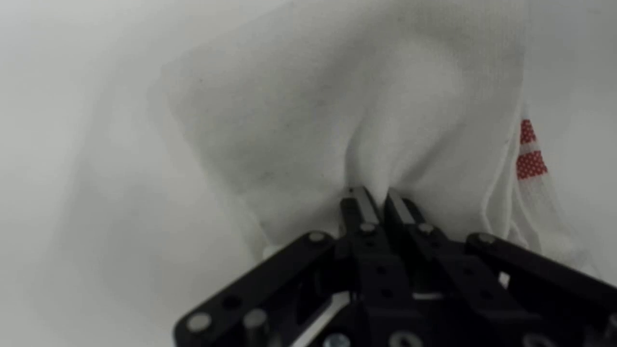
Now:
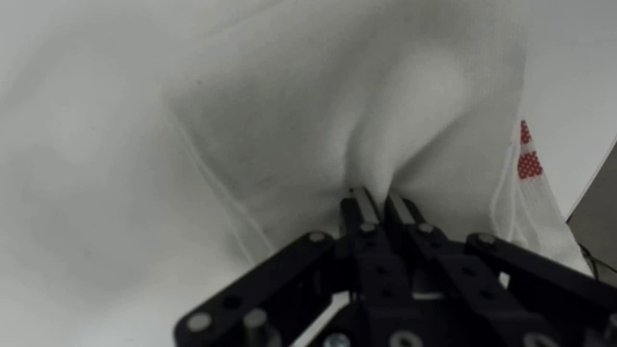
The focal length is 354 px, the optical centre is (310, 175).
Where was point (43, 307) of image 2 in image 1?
out of view
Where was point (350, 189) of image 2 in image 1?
moved
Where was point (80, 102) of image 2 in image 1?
out of view
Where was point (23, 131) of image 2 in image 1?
out of view
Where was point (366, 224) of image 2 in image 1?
on the gripper
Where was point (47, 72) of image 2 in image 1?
out of view
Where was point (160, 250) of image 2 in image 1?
out of view
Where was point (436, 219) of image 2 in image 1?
moved
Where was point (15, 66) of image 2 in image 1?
out of view
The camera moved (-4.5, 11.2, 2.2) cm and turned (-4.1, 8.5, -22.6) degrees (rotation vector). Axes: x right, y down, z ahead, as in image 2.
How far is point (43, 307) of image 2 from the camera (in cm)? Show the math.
Same point in image 1: out of view, so can't triangulate
Depth ≈ 19.6 cm
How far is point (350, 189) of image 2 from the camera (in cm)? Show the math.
Same point in image 1: it moved, so can't triangulate
Depth ≈ 16.9 cm
